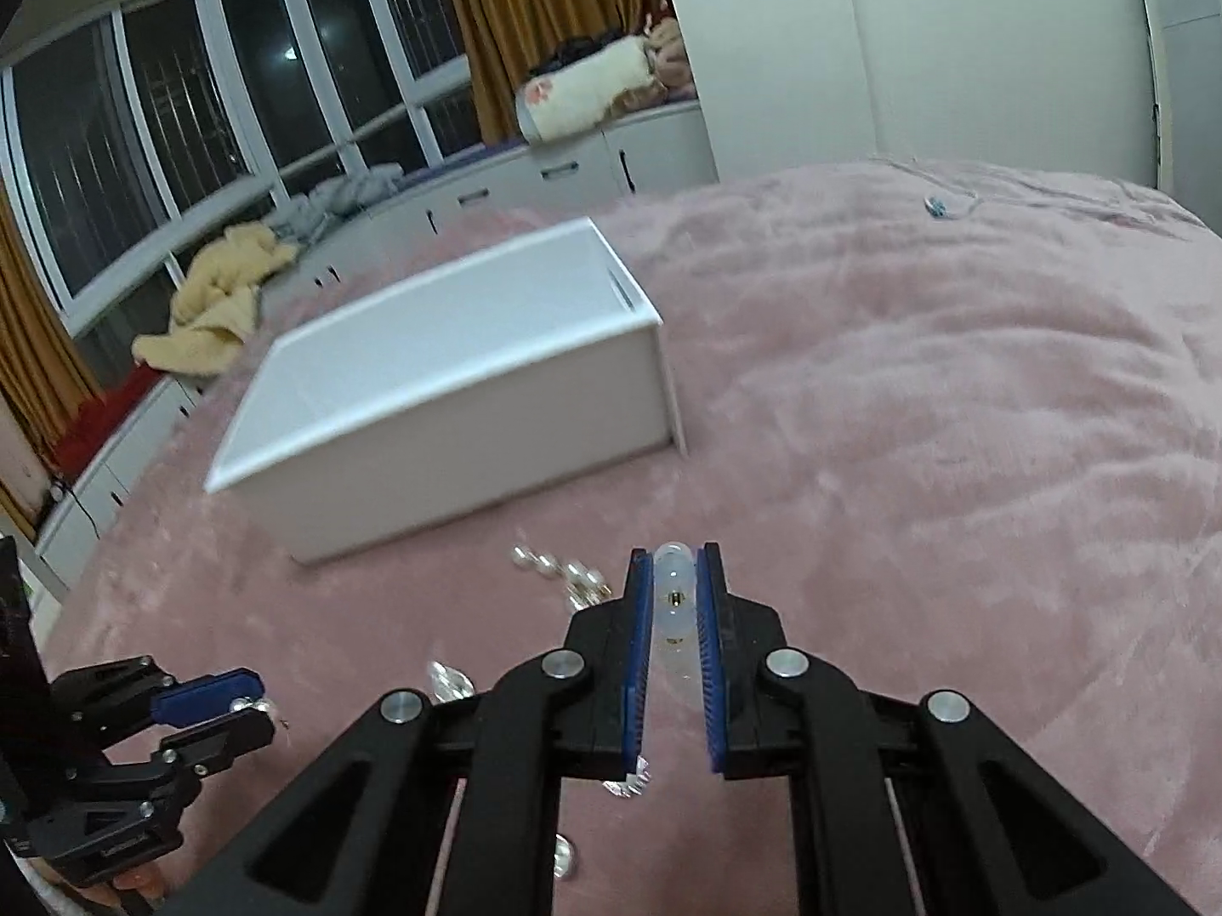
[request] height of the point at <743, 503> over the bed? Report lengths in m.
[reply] 0.000
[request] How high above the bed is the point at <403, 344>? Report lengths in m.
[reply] 0.075
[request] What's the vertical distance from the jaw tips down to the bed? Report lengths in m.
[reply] 0.103
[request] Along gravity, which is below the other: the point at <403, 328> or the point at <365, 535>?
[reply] point at <365, 535>
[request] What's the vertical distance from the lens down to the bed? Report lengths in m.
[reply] 0.214
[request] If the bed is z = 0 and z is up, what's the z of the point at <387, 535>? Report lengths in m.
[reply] 0.022
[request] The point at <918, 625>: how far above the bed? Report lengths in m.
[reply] 0.000
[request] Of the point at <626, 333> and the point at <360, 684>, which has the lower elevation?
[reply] point at <360, 684>
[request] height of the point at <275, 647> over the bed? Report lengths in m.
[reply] 0.032
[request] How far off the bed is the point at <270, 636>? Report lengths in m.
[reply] 0.033
